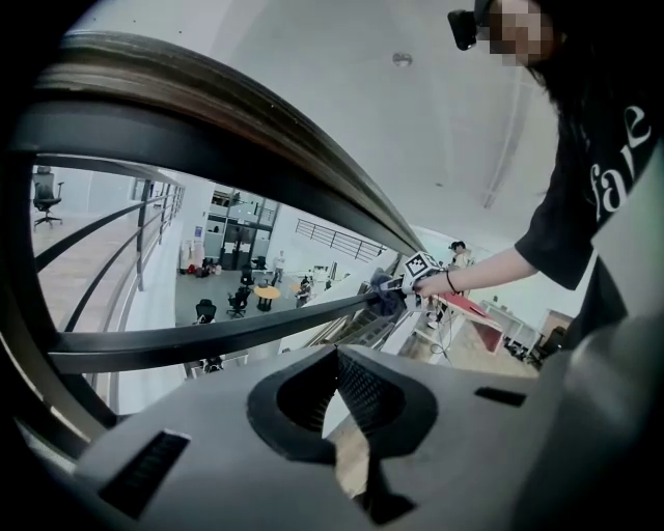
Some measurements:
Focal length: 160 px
deeper of the cloth at (387, 296) and the rail at (239, 135): cloth
the spot at (203, 213) distance from lens (m): 5.62
line length the spot at (227, 276) to the rail at (239, 135) (m): 8.73
the spot at (451, 175) camera depth (m): 3.33
distance camera to the spot at (202, 290) (m): 5.15
z offset the spot at (227, 276) from the spot at (216, 292) (m): 1.54
distance from camera to the spot at (364, 206) (m): 0.21
